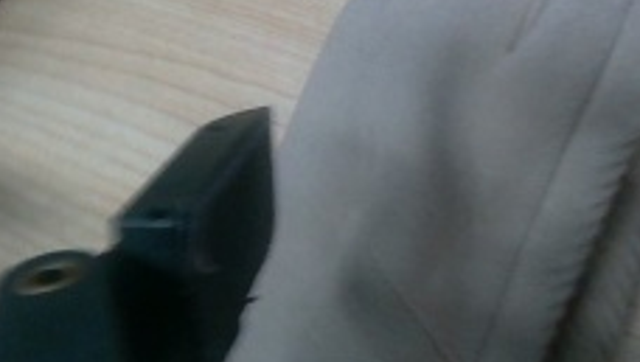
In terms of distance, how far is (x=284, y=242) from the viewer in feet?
0.412

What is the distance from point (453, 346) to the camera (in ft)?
0.392

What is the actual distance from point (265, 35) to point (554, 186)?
11.9 centimetres

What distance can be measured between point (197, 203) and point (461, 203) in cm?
6.6

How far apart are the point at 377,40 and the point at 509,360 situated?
0.235ft

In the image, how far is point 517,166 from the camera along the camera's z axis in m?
0.120

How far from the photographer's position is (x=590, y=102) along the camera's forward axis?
0.347ft

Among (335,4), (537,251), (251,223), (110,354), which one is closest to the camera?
(110,354)

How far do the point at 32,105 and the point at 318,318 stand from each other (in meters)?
0.158

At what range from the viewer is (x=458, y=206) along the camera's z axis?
0.122 meters

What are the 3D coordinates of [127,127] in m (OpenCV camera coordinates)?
(-0.060, -0.017, 0.203)

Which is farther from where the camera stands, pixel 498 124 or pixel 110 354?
pixel 498 124

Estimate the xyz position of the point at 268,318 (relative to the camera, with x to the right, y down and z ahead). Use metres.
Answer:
(-0.009, 0.025, 0.118)

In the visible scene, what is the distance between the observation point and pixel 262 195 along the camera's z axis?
9.5cm

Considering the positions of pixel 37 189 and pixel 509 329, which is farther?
pixel 37 189

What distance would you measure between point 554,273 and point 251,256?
6.1cm

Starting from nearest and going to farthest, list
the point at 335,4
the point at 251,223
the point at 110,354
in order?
the point at 110,354 < the point at 251,223 < the point at 335,4

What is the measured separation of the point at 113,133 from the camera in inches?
8.05

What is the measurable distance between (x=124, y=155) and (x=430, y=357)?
4.74 inches

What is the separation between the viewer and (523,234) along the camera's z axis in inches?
4.62

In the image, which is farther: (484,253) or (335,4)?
(335,4)

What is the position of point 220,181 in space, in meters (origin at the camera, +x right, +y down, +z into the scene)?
(-0.012, 0.000, 0.078)

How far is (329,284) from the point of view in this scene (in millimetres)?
111
